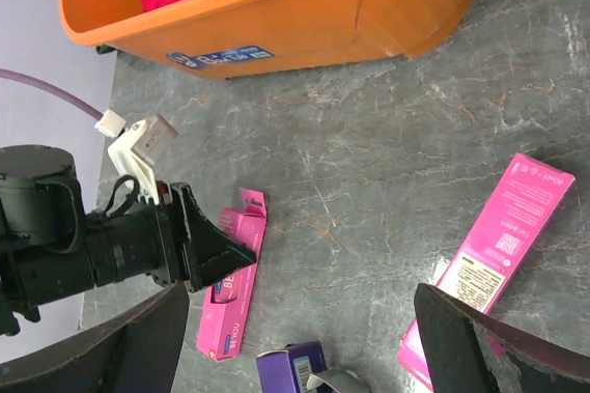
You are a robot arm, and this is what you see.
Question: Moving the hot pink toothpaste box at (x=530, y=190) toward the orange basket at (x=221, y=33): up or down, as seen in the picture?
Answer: Up

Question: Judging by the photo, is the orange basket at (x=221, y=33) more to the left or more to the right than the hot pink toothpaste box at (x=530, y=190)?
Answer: Left

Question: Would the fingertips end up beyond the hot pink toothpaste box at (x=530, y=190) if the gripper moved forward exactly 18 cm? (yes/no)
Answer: Yes

